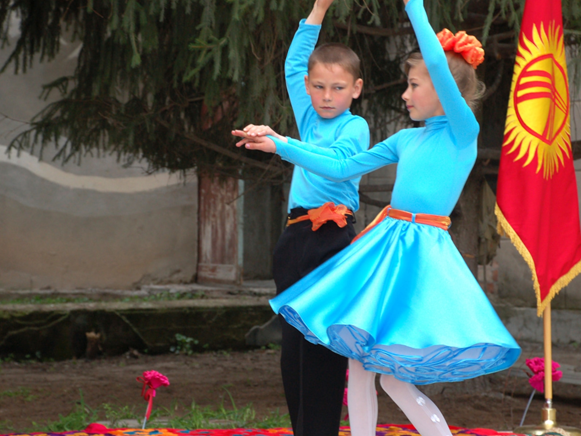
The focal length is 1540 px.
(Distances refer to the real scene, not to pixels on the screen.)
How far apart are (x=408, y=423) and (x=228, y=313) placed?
5659mm

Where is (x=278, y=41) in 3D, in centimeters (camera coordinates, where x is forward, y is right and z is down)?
(834, -6, -96)

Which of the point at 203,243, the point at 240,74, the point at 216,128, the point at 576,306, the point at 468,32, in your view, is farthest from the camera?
the point at 203,243

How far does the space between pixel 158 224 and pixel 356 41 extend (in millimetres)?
9023

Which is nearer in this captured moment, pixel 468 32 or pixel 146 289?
pixel 468 32

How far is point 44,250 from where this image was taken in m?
16.9

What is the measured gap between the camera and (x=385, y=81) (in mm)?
11127

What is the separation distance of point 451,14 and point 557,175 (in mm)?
1256

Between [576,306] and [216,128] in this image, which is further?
[576,306]

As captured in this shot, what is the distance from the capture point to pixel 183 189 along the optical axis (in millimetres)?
18271

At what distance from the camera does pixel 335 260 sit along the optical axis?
435 centimetres

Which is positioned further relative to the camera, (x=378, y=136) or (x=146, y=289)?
(x=146, y=289)

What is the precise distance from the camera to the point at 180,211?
721 inches

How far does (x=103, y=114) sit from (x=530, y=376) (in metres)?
3.20

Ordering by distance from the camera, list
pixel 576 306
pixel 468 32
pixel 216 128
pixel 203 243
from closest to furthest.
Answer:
pixel 468 32 < pixel 216 128 < pixel 576 306 < pixel 203 243

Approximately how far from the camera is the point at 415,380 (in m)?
4.06

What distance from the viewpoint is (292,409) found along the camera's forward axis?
4909 millimetres

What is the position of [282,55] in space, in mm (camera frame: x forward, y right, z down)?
(8317, -44, -878)

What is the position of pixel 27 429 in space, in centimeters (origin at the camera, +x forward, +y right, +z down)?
(876, -150, 120)

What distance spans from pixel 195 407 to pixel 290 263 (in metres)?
4.51

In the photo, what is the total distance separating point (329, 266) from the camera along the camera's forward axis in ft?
14.1

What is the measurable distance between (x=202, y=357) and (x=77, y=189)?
3.54 metres

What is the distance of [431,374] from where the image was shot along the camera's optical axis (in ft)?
13.2
